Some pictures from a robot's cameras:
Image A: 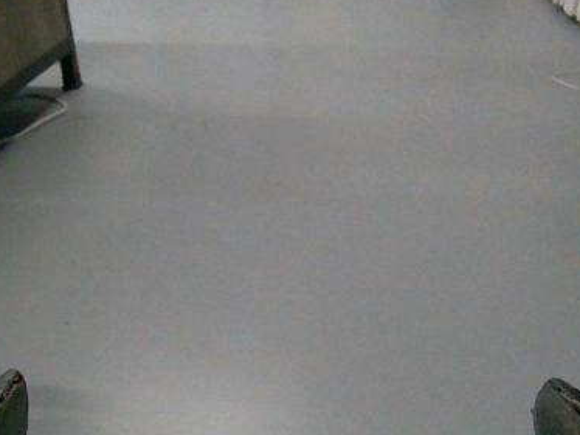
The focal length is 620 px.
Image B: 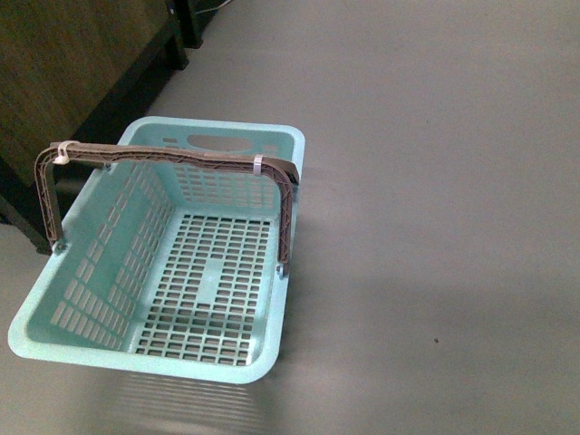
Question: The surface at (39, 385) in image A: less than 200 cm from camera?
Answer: Yep.

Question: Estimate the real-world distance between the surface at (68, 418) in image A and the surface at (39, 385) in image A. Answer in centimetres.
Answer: 7.3 cm.

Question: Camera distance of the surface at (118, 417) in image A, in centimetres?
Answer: 72.4 cm.

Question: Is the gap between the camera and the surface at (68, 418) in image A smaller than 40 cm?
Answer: Nope.

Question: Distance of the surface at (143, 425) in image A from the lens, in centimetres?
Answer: 71.6 cm.

